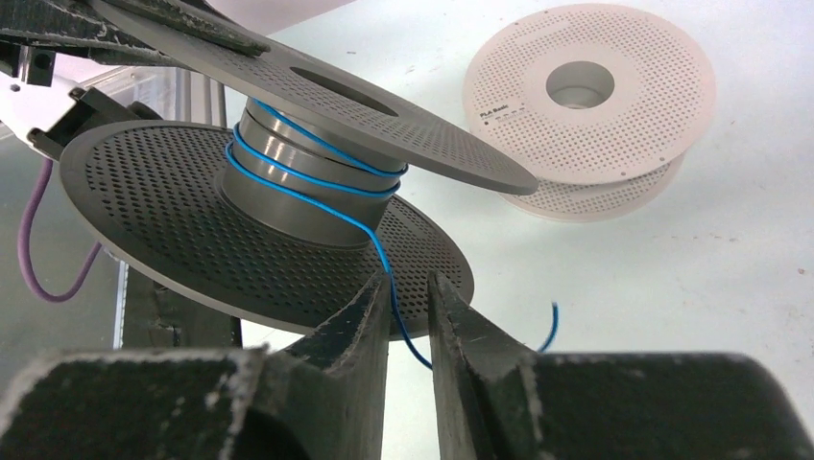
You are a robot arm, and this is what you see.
How far is the thin flange located at (142, 168) from the end effector fingertips? A rough figure will do. Answer: 119 mm
